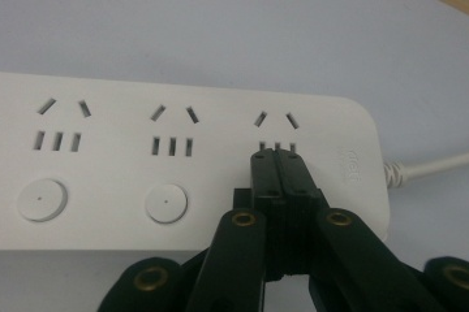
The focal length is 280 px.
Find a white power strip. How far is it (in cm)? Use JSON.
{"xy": [108, 160], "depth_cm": 10.4}
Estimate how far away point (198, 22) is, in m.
0.17
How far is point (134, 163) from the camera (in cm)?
10.5
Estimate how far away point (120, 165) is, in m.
0.10
